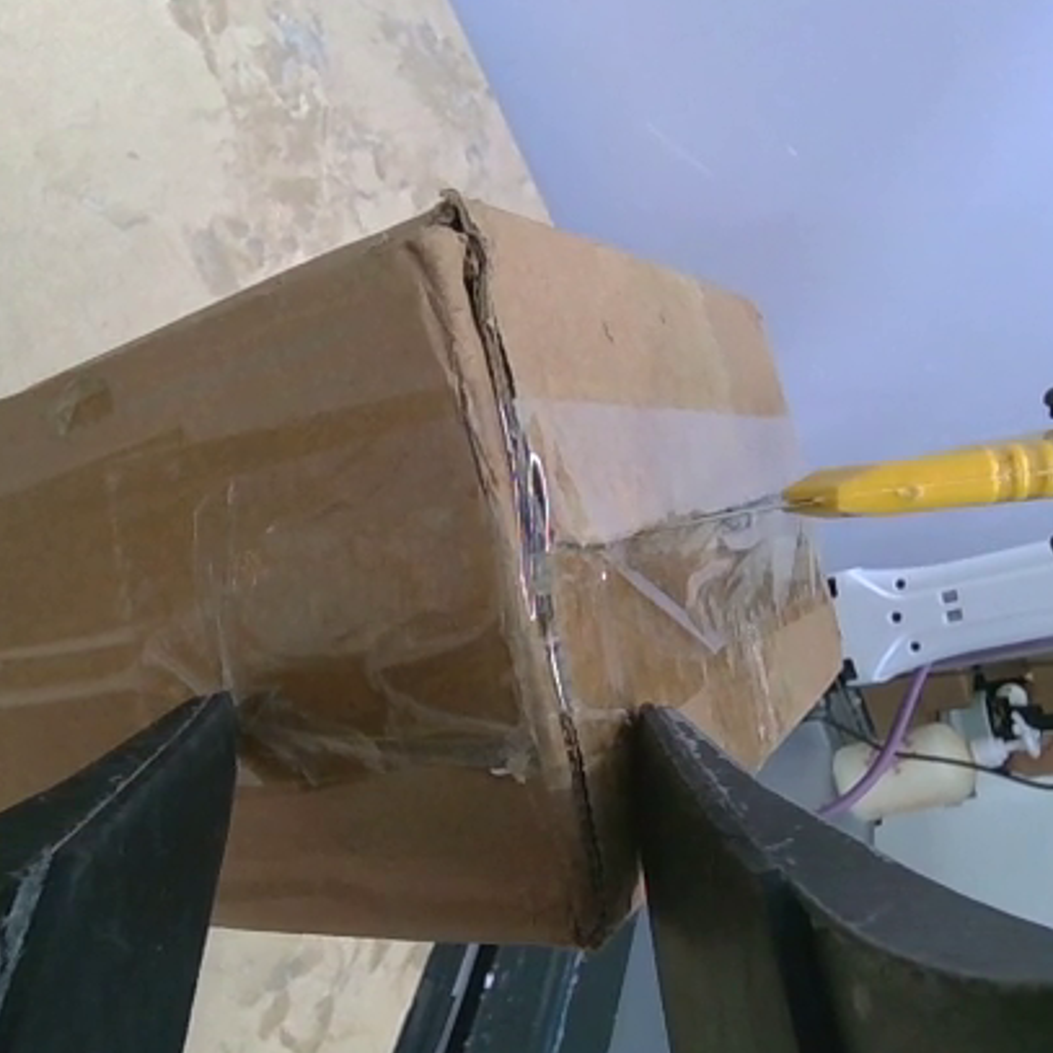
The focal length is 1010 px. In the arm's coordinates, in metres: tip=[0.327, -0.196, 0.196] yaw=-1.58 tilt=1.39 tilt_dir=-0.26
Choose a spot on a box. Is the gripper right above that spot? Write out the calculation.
Box: pixel (402, 498)
Going straight down, the gripper lands at: (429, 718)
Offset right in the picture ~ -0.030 m
Offset up in the picture ~ 0.017 m
Picture right, in the arm's axes = (cos(yaw), sin(yaw)) = (cos(-1.58), sin(-1.58)) = (-0.009, -1.000)
Picture up, in the arm's axes = (-sin(yaw), cos(yaw)) = (1.000, -0.009)
Move = offset right * picture right + offset up * picture up = -0.030 * (-0.009, -1.000) + 0.017 * (1.000, -0.009) = (0.017, 0.030) m
Goal = tip + move = (0.327, -0.196) + (0.017, 0.030) = (0.344, -0.166) m
Distance to move = sqrt(0.017**2 + 0.030**2) = 0.034 m
Lined up (within 0.02 m)? 0.034 >= 0.02, so no
